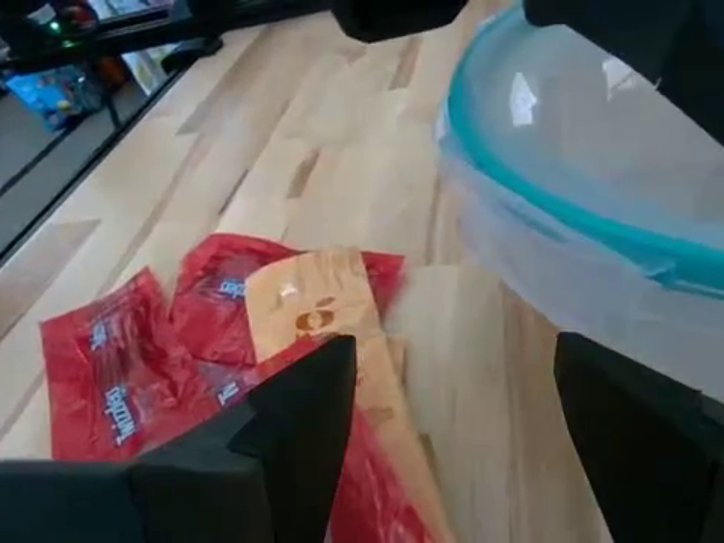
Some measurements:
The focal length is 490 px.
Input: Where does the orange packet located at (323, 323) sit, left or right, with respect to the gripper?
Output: Left for the orange packet located at (323, 323).
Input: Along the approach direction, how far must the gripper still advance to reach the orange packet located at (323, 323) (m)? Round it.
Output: Something like 0.06 m.
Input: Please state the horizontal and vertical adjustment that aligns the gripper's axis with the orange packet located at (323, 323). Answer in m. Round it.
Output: Move 0.04 m left and 0.02 m down.
